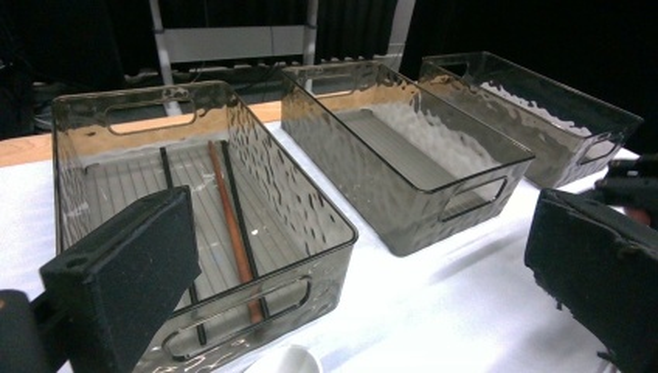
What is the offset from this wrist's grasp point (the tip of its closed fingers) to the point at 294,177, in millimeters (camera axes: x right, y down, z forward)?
(-38, -15, 156)

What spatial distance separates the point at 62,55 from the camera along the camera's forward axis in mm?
1415

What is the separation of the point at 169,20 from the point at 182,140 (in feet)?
5.76

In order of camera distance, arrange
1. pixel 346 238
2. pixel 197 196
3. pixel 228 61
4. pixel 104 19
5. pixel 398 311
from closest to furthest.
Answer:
pixel 346 238, pixel 398 311, pixel 197 196, pixel 104 19, pixel 228 61

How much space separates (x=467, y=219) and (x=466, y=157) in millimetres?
96

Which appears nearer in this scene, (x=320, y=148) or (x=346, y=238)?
(x=346, y=238)

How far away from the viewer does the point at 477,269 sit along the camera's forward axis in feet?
0.98

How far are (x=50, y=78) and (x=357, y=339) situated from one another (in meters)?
1.92

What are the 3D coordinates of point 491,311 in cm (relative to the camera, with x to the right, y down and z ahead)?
(12.9, 9.9, 26.8)

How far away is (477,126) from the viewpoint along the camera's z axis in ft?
1.20

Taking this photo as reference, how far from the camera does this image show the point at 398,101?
46.3 centimetres

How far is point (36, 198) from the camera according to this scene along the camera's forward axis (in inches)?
12.01

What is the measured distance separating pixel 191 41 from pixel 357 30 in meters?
1.28

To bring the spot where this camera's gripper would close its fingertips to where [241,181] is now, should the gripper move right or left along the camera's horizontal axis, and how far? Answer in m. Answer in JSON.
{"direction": "left", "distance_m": 0.102}

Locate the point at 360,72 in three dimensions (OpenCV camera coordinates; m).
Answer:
(0.044, -0.161, 0.474)

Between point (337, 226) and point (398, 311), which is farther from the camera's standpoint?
point (398, 311)

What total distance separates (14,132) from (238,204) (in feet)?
4.55

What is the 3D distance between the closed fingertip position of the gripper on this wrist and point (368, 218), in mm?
211

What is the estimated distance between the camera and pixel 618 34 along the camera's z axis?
36.19 inches

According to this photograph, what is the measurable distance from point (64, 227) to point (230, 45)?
163.4cm

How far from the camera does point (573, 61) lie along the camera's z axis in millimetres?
1044

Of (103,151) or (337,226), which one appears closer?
(337,226)

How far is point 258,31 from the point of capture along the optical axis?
164.3 cm

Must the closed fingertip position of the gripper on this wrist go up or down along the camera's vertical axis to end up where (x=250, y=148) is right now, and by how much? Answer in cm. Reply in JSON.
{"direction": "up", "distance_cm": 4.7}

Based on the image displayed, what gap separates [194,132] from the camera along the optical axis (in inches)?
15.17

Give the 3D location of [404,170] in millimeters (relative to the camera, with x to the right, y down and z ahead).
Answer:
(90, -20, 405)

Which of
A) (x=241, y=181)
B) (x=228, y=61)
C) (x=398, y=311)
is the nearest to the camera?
(x=398, y=311)
